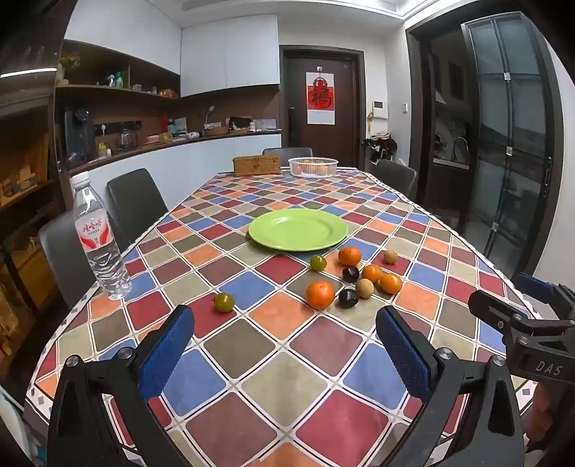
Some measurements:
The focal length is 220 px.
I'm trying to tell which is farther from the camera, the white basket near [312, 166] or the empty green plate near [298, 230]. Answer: the white basket
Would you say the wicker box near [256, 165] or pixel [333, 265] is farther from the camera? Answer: the wicker box near [256, 165]
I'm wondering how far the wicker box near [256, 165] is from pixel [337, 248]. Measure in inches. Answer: 33.4 in
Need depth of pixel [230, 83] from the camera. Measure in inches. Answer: 66.1 in
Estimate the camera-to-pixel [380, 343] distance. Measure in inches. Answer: 9.2 in
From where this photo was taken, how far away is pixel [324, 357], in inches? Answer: 8.9 in
